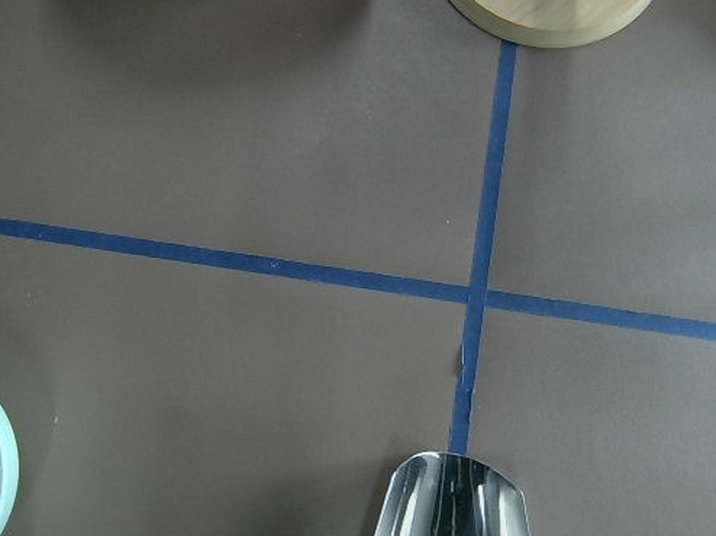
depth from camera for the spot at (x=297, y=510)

364 millimetres

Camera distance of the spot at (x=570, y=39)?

413 millimetres

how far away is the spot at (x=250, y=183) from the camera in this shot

398 millimetres

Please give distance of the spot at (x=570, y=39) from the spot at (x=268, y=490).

318 millimetres

